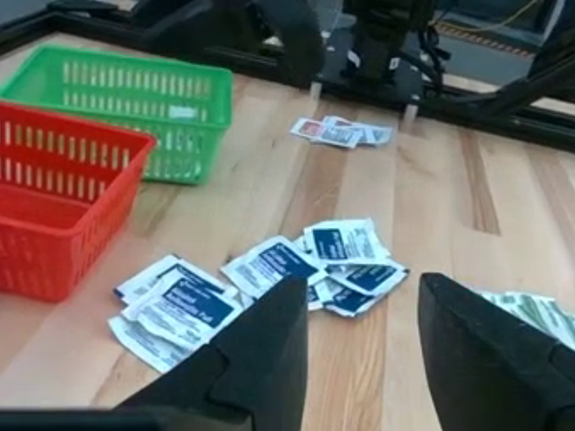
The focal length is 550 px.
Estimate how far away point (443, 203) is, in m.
0.46
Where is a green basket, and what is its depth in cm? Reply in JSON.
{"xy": [160, 97], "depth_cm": 46.9}
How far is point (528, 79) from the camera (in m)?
0.60
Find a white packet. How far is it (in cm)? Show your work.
Position in the image: (273, 261)
Endpoints: (226, 277), (312, 255)
Span in pixels = √((312 − 226)² + (277 − 255)²) = 89 px
Real span ≈ 5.7 cm
Distance = focal length × real span ÷ span in pixels = 550 × 5.7 ÷ 89 = 35.2 cm
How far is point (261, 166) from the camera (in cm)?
45.8
